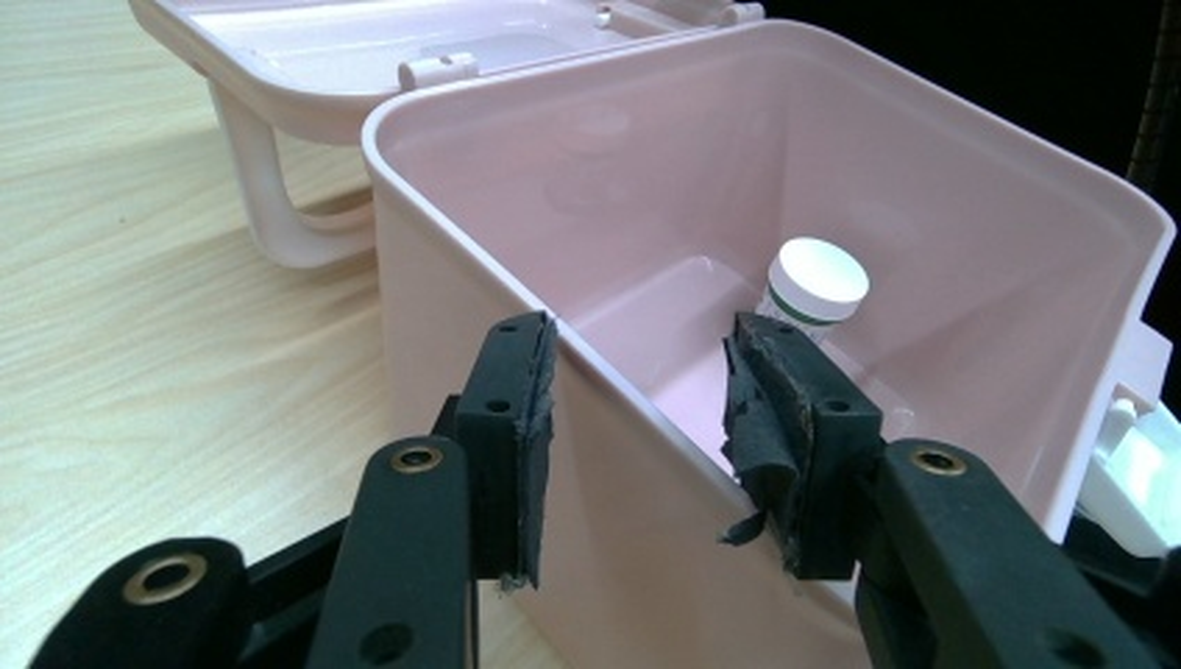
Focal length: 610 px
depth of the small white-capped bottle located at (814,277)
(in m)
0.254 m
Find the true width of the small white-capped bottle located at (814,277). (in m)
0.043 m
